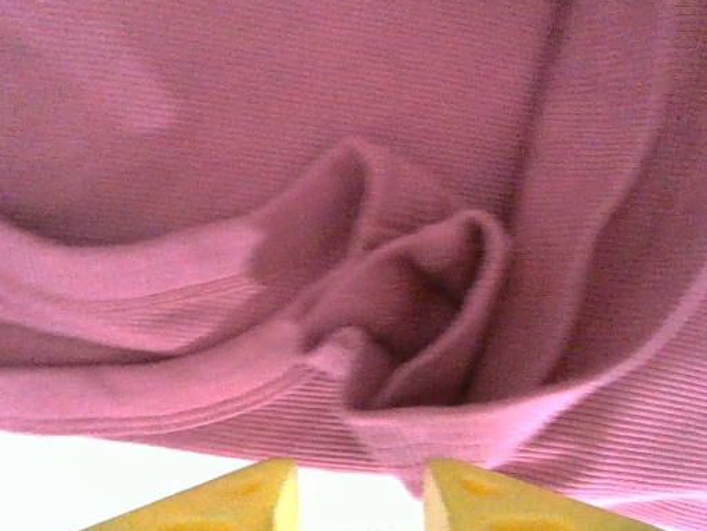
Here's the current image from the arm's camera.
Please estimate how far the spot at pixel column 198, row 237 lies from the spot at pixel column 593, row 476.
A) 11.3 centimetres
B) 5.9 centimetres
A) 11.3 centimetres
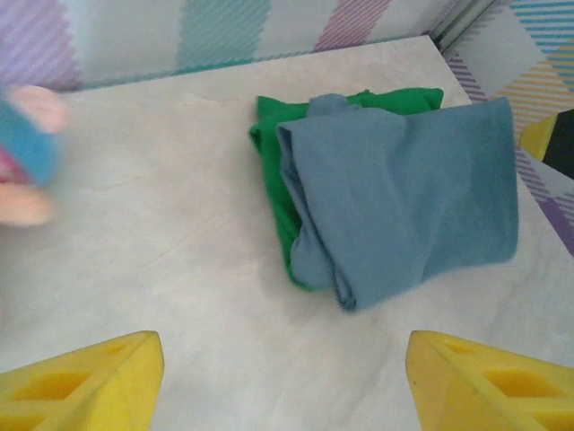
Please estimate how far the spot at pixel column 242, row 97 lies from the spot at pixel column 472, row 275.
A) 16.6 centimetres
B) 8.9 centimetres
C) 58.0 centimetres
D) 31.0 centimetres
D) 31.0 centimetres
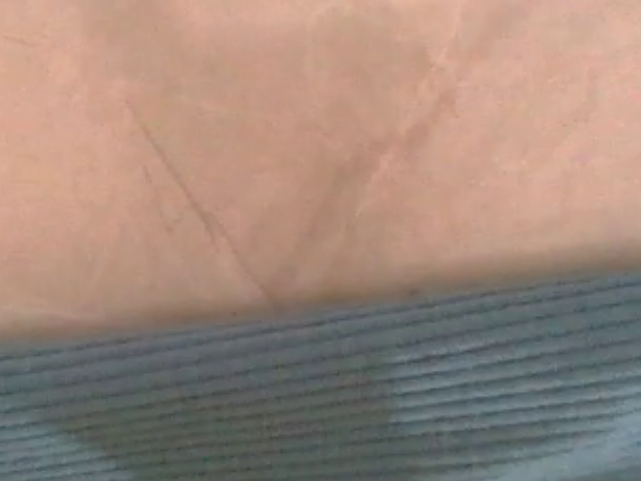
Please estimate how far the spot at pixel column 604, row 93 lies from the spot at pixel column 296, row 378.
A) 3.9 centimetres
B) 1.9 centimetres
A) 3.9 centimetres
